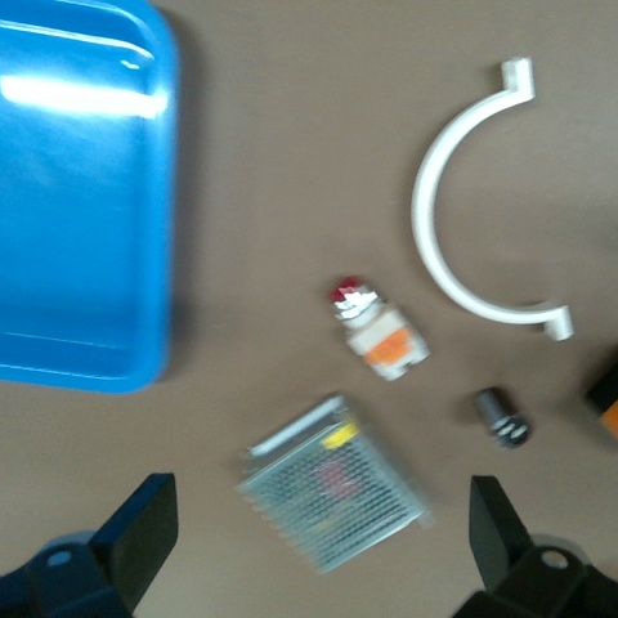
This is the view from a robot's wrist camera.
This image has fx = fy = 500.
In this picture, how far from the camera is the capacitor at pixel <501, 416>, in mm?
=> 369 millimeters from the camera.
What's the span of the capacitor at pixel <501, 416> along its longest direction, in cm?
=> 5.2 centimeters or so.
